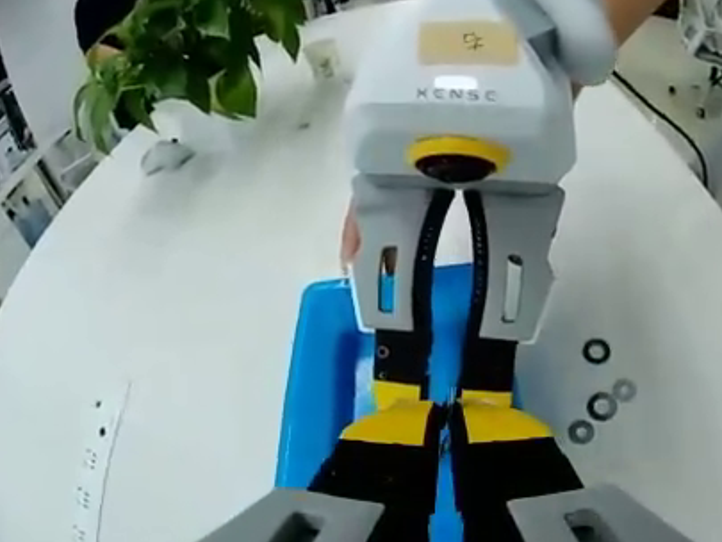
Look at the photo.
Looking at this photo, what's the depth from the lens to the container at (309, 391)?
About 213 mm.
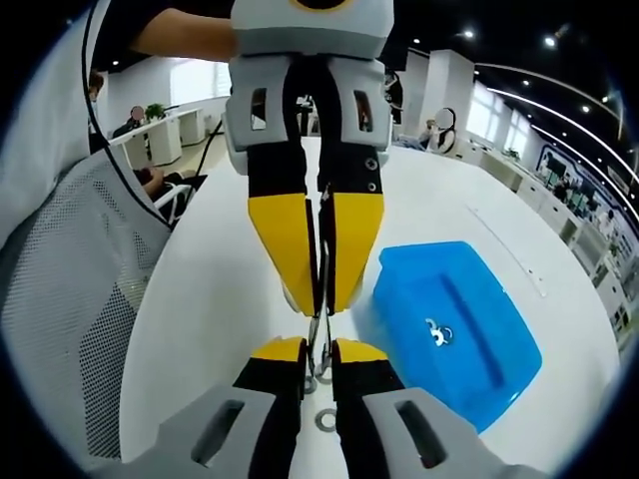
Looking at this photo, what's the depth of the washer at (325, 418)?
About 112 mm.
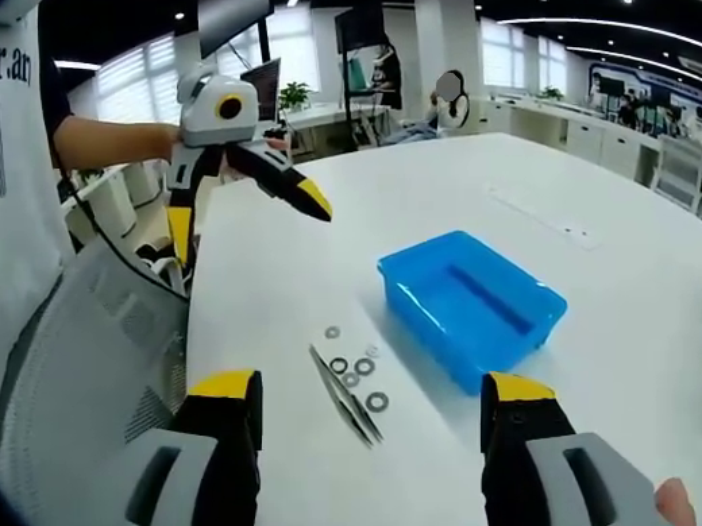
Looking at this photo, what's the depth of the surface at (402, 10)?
About 3373 mm.
